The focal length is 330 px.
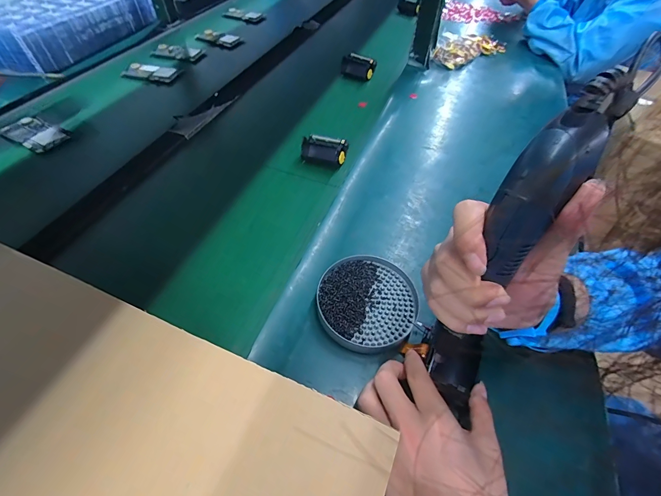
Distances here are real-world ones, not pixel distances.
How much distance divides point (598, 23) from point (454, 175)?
2.017 feet

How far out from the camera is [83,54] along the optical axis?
0.769 m

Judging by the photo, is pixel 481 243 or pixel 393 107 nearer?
pixel 481 243

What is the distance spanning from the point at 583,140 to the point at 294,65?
735 millimetres

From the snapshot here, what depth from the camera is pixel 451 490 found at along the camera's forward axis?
235 mm

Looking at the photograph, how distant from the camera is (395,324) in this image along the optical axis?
1.187 feet

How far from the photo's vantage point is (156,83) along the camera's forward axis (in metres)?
0.712

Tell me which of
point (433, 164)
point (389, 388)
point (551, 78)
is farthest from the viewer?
point (551, 78)

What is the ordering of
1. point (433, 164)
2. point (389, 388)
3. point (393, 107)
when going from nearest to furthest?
1. point (389, 388)
2. point (433, 164)
3. point (393, 107)

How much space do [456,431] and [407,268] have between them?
205 millimetres

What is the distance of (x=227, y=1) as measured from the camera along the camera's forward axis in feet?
3.413

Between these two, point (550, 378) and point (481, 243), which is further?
point (550, 378)

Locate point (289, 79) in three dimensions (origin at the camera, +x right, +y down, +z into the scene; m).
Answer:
(-0.094, -0.383, 0.743)

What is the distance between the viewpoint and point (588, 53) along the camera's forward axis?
77.9 cm

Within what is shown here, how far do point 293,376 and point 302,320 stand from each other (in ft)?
0.204

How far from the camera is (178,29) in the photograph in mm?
908

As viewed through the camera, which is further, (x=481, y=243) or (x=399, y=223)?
(x=399, y=223)

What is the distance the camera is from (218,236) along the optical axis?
0.481 m

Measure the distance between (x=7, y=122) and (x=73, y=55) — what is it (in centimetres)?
25.5

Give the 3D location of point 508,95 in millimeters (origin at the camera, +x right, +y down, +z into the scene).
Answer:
(402, -343, 736)

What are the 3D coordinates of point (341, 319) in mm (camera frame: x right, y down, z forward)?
(12, 77, 355)

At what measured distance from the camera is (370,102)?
0.698 m

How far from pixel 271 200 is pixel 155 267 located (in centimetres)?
21.4
